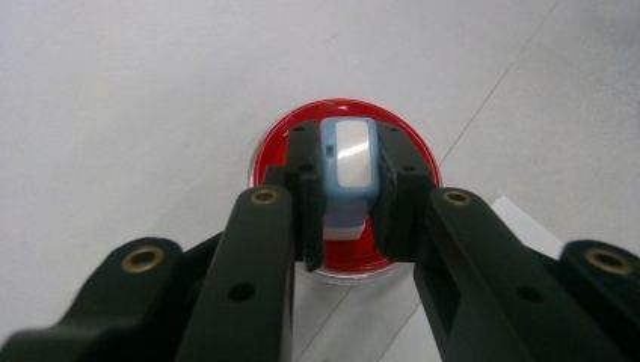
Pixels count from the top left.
The photo places the surface at (138, 251) at a depth of 0.062 metres.
Weighing the surface at (501, 83) against the surface at (538, 246) for camera distance, the nearer is the surface at (538, 246).
Between the surface at (299, 125) and the surface at (577, 144), the one closer to the camera is the surface at (299, 125).
The surface at (403, 103) lies at roughly 0.167 metres from the camera.
Along the camera's viewing axis, the surface at (317, 55) is 0.175 metres out.
The straight-line distance between the surface at (501, 83) and the surface at (138, 251) is 0.191 metres.
Measured in 3D, the distance from the surface at (538, 246) to the surface at (299, 125) is 0.118 metres.
